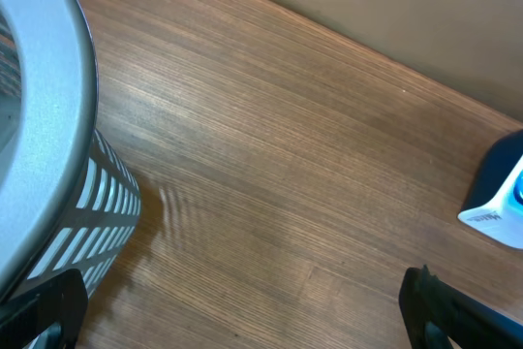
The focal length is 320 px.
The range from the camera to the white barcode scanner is thirty-two centimetres.
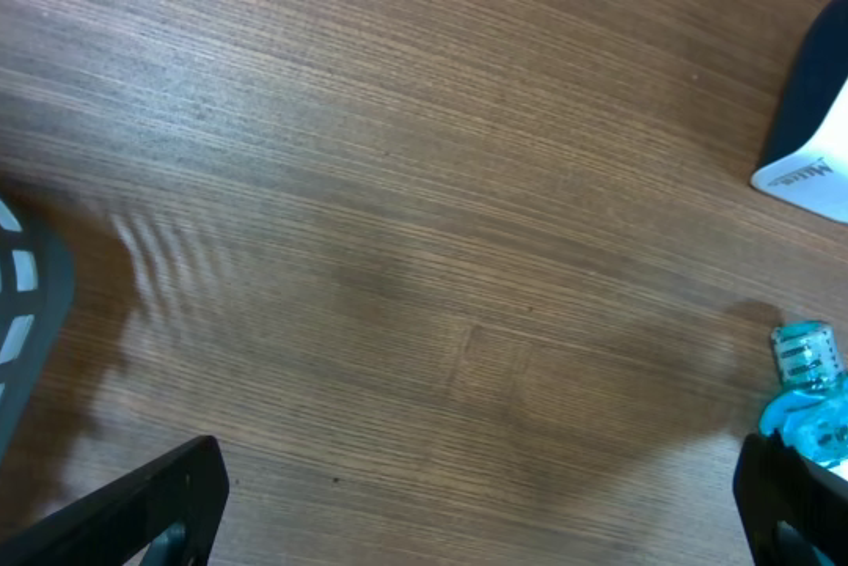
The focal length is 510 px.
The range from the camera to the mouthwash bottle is twenty-eight centimetres.
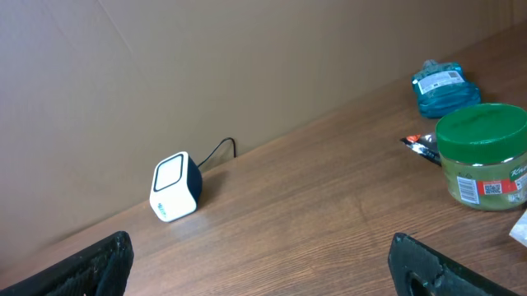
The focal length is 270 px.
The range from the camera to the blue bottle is forty centimetres.
